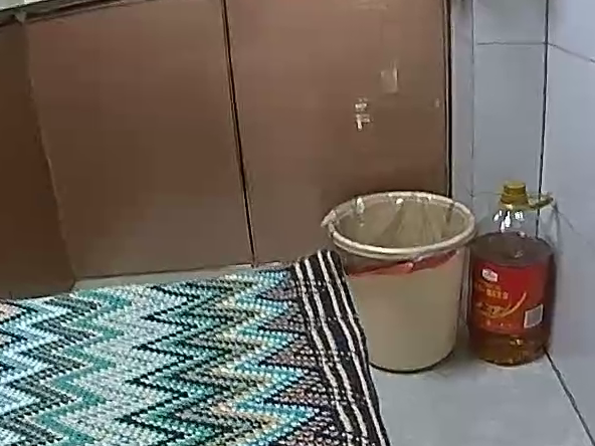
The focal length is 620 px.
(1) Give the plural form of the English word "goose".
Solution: Geese
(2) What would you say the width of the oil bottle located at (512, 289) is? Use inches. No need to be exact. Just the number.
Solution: 6
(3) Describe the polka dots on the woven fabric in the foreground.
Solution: The fabric doesn't have polka dots; it has a zigzag pattern with stripes along one edge.
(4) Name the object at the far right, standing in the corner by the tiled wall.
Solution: A large bottle of cooking oil
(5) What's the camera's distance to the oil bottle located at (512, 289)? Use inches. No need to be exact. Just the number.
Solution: 44
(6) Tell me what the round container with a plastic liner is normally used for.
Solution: It is normally used for collecting rubbish.
